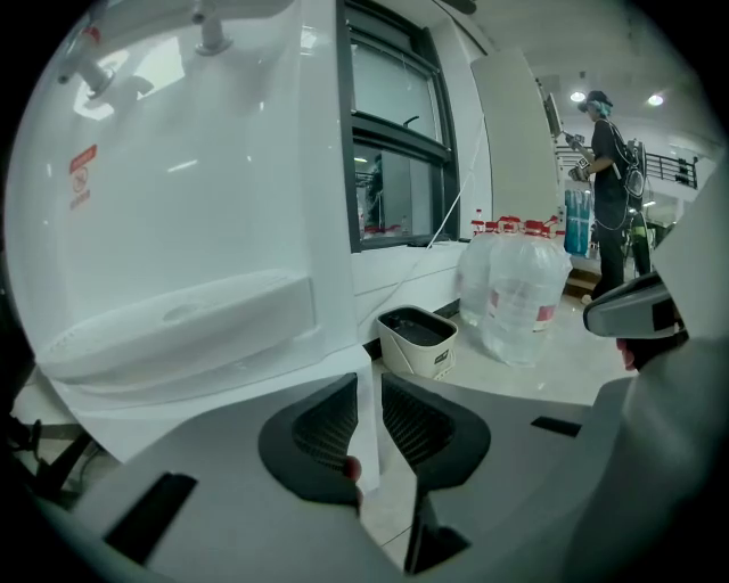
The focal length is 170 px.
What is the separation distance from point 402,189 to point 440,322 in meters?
1.174

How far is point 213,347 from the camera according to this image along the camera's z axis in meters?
0.063

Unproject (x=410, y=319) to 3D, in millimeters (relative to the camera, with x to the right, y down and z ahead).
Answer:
(173, 110, 624)

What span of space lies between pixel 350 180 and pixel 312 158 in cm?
70.4

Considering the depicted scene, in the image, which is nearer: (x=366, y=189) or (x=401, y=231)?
(x=366, y=189)

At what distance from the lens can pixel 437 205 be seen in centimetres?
120.5

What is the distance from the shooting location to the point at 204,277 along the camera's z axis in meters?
0.083

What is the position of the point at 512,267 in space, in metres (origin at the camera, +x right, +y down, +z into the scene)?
(0.503, -0.079, 0.477)

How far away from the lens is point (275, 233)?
9.3 cm

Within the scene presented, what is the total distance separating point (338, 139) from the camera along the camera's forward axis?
8.7 cm

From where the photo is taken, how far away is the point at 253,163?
0.255 ft

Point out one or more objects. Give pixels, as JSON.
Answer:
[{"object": "dispenser", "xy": [195, 206]}]

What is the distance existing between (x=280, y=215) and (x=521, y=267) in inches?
26.10

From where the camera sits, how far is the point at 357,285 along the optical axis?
52.2 cm

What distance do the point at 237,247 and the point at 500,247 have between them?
0.751 meters

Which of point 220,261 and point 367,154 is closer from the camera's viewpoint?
point 220,261

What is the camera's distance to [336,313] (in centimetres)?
10.7

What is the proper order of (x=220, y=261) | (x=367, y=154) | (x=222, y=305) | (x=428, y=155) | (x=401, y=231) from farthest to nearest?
(x=401, y=231) > (x=428, y=155) > (x=367, y=154) > (x=220, y=261) > (x=222, y=305)
